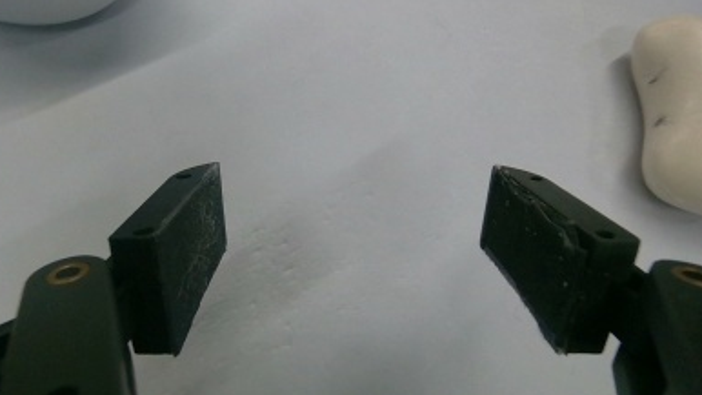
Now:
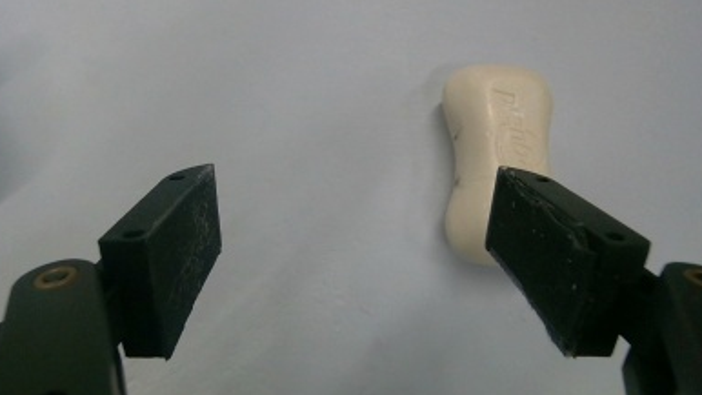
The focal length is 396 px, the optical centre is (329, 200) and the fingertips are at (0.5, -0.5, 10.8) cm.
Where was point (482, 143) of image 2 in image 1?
[698, 79]
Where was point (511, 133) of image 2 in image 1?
out of view
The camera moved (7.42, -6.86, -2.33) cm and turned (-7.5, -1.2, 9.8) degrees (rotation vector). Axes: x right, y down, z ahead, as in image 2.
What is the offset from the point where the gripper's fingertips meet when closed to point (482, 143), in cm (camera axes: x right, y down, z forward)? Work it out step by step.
Same point in image 1: (698, 79)
Lens distortion: small
Without the rotation = (698, 79) rotated by (7.5, 1.2, -9.8) degrees = (705, -52)
Disparity in x = 705 - 482 = 223 px
Pixels from centre = 705 - 329 = 376 px
Depth = (focal length * move right - pixels from centre * move ahead) / disparity = (396 * 7.42 - 376 * (-2.33)) / 223 = (2938.32 - (-876.08)) / 223 = 3814.4 / 223 = 17.1 cm
Right of the camera = (x - centre x) * depth / focal length = (482 - 329) * 17.1 / 396 = 6.6 cm
Down from the camera = (y - centre y) * depth / focal length = (143 - 200) * 17.1 / 396 = -2.5 cm
Offset = (right, down, depth) - fingertips = (6.6, -2.5, 17.1) - (0.5, -0.5, 10.8) = (6.1, -2.0, 6.3) cm
Between the fingers? no
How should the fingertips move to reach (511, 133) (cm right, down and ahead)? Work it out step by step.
Same point in image 1: out of view, so can't triangulate
Depth ≈ 16.8 cm
Right of the camera = (x - centre x) * depth / focal length = (511 - 329) * 16.8 / 396 = 7.7 cm
Down from the camera = (y - centre y) * depth / focal length = (133 - 200) * 16.8 / 396 = -2.8 cm
Offset = (right, down, depth) - fingertips = (7.7, -2.8, 16.8) - (0.5, -0.5, 10.8) = (7.2, -2.3, 6.0) cm
Between the fingers? no
